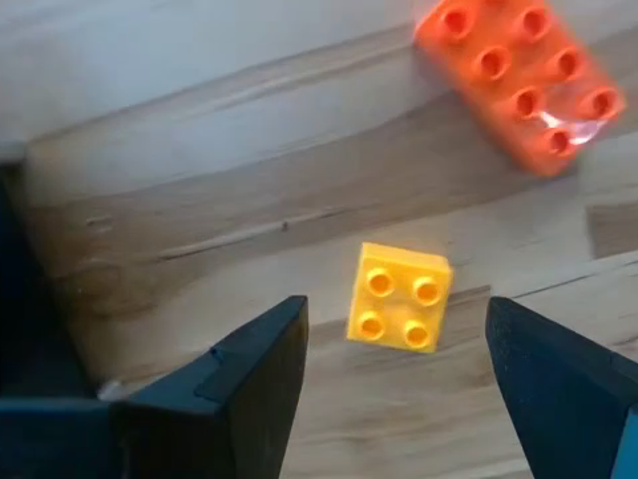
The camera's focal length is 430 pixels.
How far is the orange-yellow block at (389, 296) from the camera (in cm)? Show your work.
Real size ~ 3.1 cm
Opposite edges: (354, 290), (444, 307)
Size in pixels = sqrt((444 - 354)**2 + (307 - 290)**2) = 92 px
Depth = focal length * real size / size in pixels = 430 * 3.1 / 92 = 14.5 cm
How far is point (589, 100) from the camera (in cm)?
12.7
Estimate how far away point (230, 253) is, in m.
0.158
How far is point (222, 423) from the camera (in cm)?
5.4
